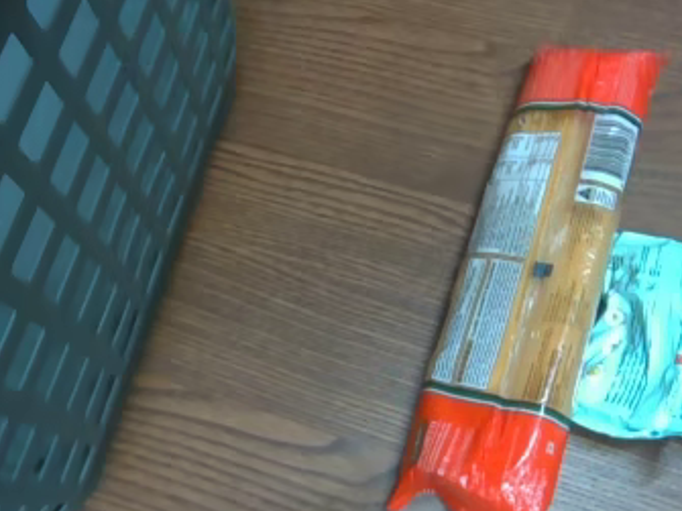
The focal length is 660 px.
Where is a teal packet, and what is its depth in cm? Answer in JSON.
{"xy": [644, 387], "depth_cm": 33.8}
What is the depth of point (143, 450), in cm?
37.6
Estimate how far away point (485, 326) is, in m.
0.35
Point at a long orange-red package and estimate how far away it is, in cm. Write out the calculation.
Position in the image: (491, 426)
Edge pixels: (458, 275), (598, 305)
Size in the image = sqrt((598 - 458)**2 + (305 - 275)**2) = 143 px
Actual size ~ 7.6 cm
Depth = focal length * actual size / size in the image = 660 * 7.6 / 143 = 35.1 cm
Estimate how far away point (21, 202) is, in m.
0.22
